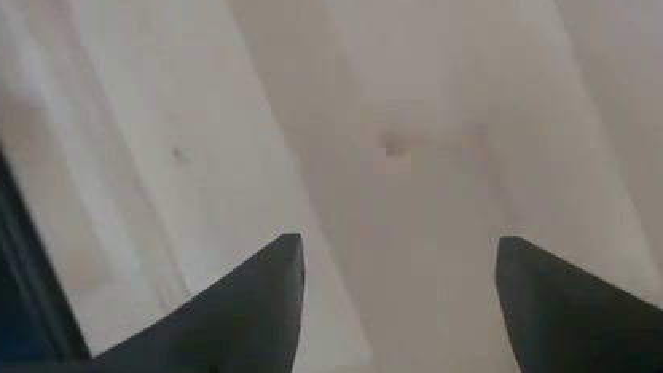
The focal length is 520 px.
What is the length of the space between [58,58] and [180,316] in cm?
29.1

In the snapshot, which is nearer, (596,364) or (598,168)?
(596,364)

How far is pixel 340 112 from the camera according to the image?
0.248m

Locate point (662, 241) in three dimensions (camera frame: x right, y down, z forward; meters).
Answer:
(0.137, 0.023, 0.206)

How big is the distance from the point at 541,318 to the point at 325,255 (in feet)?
0.596

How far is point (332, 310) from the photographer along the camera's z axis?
0.869 ft

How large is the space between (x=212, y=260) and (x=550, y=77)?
194 millimetres

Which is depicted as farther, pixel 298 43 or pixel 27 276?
pixel 27 276

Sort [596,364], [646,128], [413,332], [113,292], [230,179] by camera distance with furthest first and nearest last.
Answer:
[113,292] > [230,179] > [413,332] > [646,128] > [596,364]

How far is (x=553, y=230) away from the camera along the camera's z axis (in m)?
0.221

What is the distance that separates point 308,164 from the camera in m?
0.258

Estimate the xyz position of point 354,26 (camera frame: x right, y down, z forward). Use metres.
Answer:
(0.011, -0.075, 0.240)

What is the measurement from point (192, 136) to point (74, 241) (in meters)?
0.110

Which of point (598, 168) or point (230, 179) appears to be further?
point (230, 179)

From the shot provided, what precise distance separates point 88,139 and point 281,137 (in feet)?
0.408

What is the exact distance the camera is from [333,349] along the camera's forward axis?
267mm

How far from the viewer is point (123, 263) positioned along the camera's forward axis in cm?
31.0

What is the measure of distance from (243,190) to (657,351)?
0.761 ft

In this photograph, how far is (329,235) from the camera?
260 millimetres

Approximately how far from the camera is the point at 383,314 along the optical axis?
255 mm

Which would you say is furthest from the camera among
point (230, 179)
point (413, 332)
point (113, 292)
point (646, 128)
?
point (113, 292)

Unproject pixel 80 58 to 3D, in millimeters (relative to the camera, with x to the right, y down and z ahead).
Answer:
(-143, -73, 301)

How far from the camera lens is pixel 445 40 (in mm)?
226
